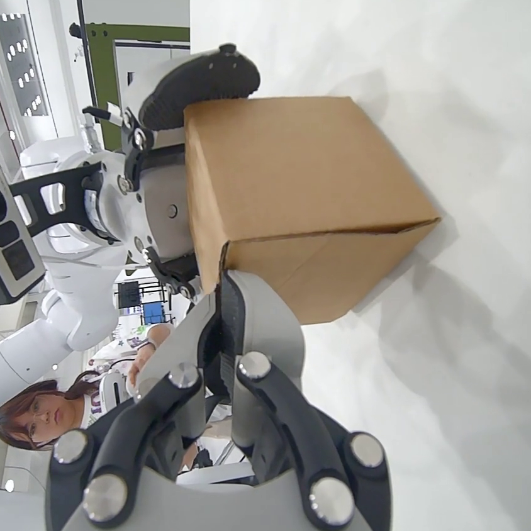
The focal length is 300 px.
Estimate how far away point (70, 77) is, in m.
5.490
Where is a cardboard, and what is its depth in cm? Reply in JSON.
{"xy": [300, 196], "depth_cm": 10.8}
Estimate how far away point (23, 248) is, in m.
0.152
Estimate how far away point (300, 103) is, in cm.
13.6
